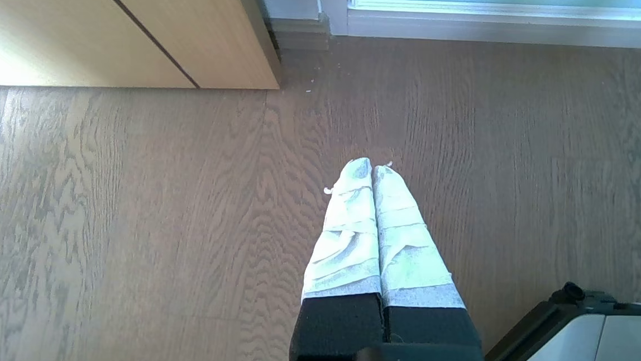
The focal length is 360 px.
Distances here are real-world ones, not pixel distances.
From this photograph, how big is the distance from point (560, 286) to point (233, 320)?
55.7 cm

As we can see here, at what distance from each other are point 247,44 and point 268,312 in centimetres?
43.1

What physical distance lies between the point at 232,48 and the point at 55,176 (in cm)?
43.3

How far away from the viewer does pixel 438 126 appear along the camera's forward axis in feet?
2.18

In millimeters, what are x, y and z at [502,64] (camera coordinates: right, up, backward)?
(346, 220, -680)

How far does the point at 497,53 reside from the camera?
68.5cm

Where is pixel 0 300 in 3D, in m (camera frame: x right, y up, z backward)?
(-0.561, -0.212, -0.648)

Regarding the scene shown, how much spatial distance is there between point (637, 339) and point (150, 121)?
0.78m

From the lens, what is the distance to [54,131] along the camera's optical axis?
712 mm

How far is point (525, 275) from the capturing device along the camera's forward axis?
0.60m

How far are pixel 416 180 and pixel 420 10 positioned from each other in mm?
300

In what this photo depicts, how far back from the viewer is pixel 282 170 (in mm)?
667

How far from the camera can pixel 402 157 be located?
2.156ft

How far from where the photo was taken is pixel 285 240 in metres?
0.64

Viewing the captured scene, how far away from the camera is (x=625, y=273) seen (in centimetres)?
58.6

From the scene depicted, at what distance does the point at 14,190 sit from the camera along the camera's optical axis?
69.1 cm

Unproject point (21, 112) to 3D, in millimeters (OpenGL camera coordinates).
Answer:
(-581, 132, -724)

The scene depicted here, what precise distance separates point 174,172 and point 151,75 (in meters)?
0.17
